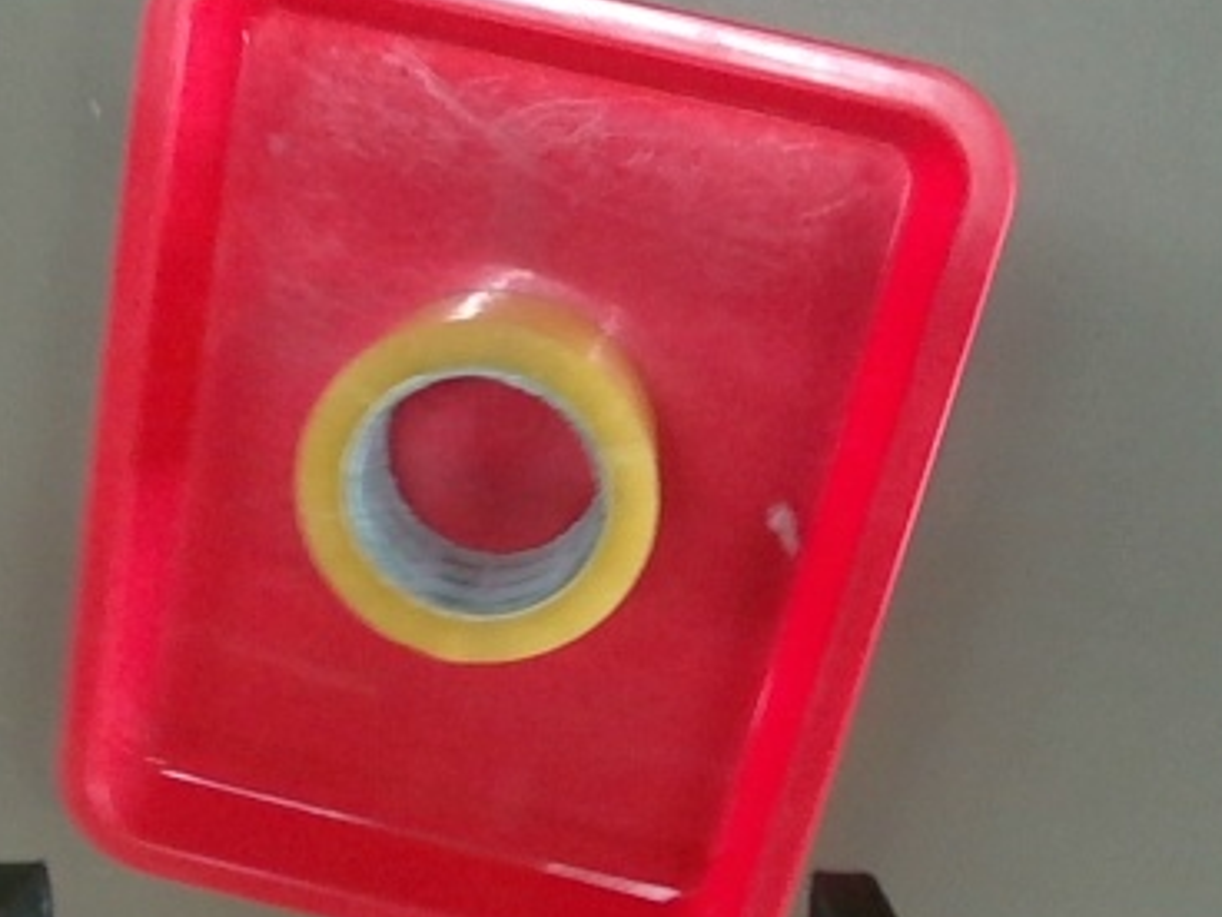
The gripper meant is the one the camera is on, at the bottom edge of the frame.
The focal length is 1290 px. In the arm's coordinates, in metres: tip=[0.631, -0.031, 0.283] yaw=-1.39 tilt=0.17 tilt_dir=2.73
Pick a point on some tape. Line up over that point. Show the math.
Tape: at (459, 603)
Going straight down, the gripper lands at: (570, 397)
Offset right in the image ≈ -0.033 m
Offset up in the image ≈ -0.060 m
Image right, in the arm's axes = (cos(yaw), sin(yaw)) = (cos(-1.39), sin(-1.39)) = (0.180, -0.984)
Image up, in the arm's axes = (-sin(yaw), cos(yaw)) = (0.984, 0.180)
Move = offset right × image right + offset up × image up = -0.033 × (0.180, -0.984) + (-0.060) × (0.984, 0.180) = (-0.065, 0.022) m
Goal = tip + move = (0.631, -0.031) + (-0.065, 0.022) = (0.566, -0.009) m
Distance to move = √((-0.065)² + 0.022²) = 0.069 m
Already lined up (within 0.02 m)? 0.069 ≥ 0.02, so no
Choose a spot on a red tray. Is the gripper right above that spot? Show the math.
Red tray: at (376, 131)
Going straight down, the gripper lands at: (570, 397)
Offset right in the image ≈ -0.062 m
Offset up in the image ≈ 0.088 m
Image right, in the arm's axes = (cos(yaw), sin(yaw)) = (cos(-1.39), sin(-1.39)) = (0.180, -0.984)
Image up, in the arm's axes = (-sin(yaw), cos(yaw)) = (0.984, 0.180)
Move = offset right × image right + offset up × image up = -0.062 × (0.180, -0.984) + 0.088 × (0.984, 0.180) = (0.075, 0.077) m
Goal = tip + move = (0.631, -0.031) + (0.075, 0.077) = (0.706, 0.046) m
Distance to move = √(0.075² + 0.077²) = 0.107 m
Lined up (within 0.02 m)? 0.107 ≥ 0.02, so no
